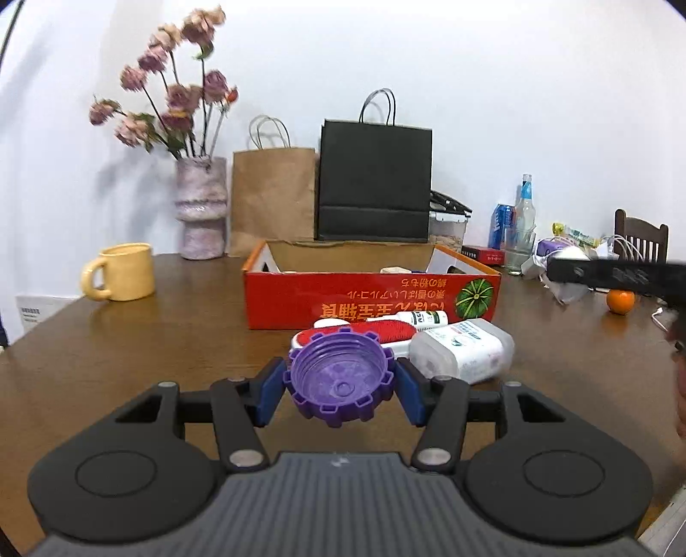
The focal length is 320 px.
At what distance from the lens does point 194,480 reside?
0.159 ft

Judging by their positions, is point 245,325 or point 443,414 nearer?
point 443,414

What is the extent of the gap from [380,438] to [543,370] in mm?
213

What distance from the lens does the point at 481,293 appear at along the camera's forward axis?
15.57 inches

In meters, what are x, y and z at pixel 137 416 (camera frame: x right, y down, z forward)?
(-0.060, 0.038, 0.075)

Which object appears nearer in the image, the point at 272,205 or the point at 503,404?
the point at 503,404

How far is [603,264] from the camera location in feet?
0.452

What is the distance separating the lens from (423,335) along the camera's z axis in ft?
0.941

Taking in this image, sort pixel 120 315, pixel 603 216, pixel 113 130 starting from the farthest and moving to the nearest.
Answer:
pixel 603 216 → pixel 113 130 → pixel 120 315

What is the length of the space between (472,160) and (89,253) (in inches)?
46.37

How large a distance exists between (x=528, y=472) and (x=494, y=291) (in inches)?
15.35

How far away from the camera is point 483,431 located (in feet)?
0.701

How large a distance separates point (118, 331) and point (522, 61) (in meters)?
1.203

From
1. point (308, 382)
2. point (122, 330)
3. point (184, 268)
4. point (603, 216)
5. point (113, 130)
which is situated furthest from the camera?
point (603, 216)

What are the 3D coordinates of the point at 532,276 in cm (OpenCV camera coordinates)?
(46.4, -2.2, 68.1)

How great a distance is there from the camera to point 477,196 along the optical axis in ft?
2.719

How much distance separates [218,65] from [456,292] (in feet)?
2.650

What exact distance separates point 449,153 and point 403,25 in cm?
40.4

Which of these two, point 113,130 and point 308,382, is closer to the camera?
point 308,382

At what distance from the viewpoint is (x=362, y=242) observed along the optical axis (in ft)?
1.919

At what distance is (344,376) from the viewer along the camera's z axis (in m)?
0.143

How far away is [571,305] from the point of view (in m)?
0.501

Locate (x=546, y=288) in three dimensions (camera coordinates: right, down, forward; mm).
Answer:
(456, 7, 607)
